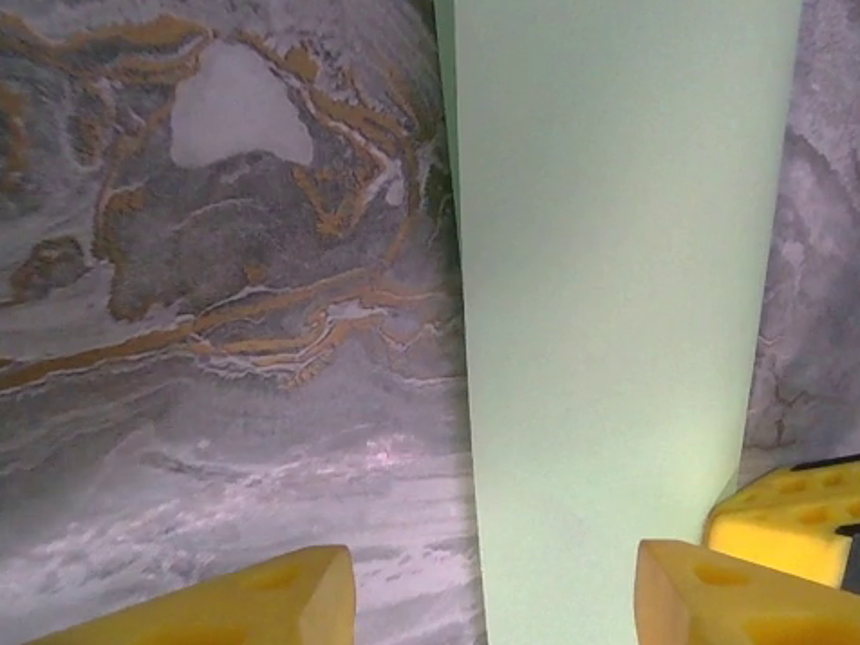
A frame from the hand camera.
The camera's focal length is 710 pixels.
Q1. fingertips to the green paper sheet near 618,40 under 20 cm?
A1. yes

